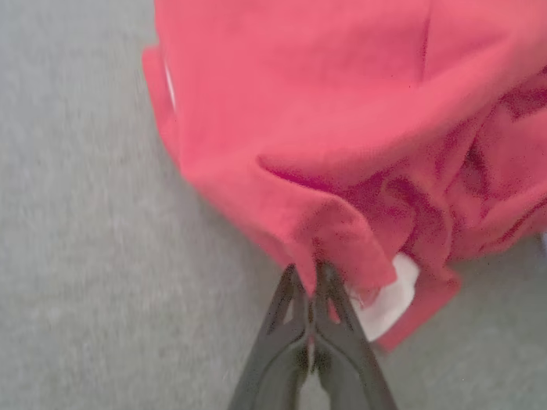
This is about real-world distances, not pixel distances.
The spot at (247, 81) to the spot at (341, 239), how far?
The real-world distance between the spot at (247, 81) and the spot at (341, 239) is approximately 65 millimeters.

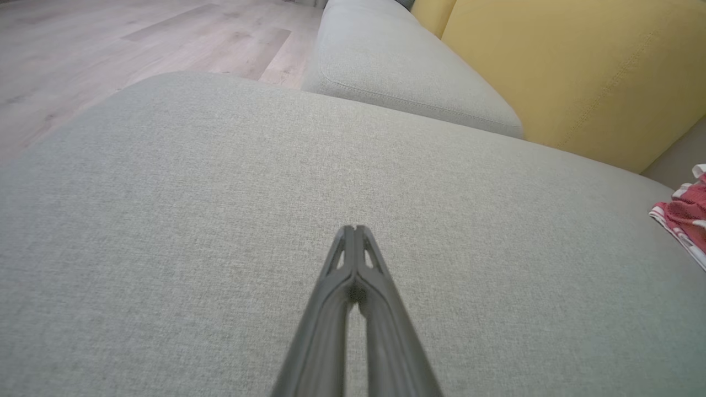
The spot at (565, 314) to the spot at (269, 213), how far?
The real-world distance between the spot at (565, 314) and the spot at (269, 213) is approximately 250 millimeters.

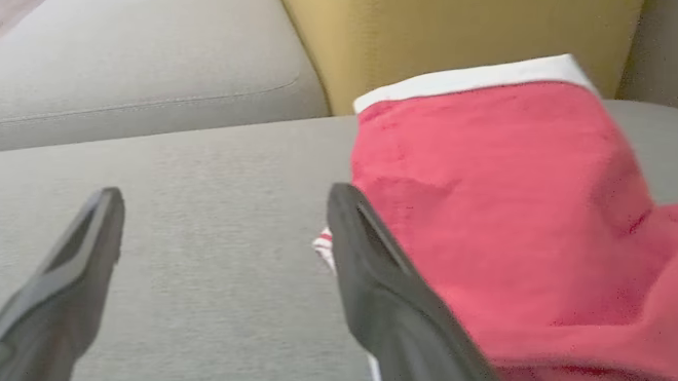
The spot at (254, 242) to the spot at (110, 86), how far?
The real-world distance between the spot at (254, 242) and the spot at (110, 86) is approximately 414 millimeters.

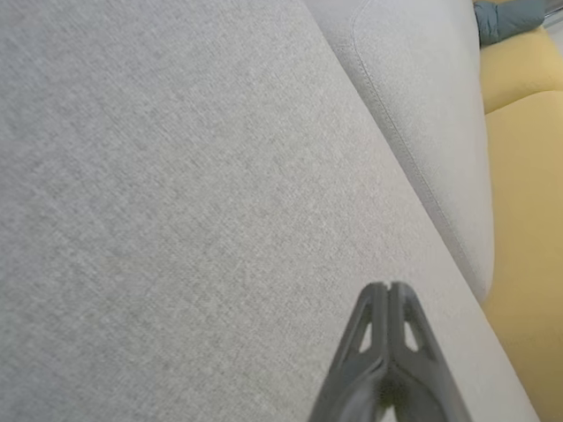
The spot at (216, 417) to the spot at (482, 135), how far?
The real-world distance between the spot at (216, 417) and the spot at (482, 135) is approximately 1081 millimeters.

